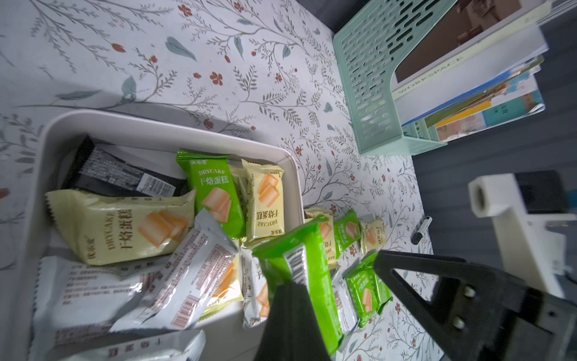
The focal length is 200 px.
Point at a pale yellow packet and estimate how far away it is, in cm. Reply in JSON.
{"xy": [113, 229], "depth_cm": 14.2}
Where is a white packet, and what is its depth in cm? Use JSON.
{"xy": [175, 300], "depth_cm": 14.9}
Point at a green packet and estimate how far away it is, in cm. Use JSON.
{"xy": [291, 256], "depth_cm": 9.1}
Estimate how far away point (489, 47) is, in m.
0.290
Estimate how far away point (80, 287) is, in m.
0.133
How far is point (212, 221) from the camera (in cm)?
17.2
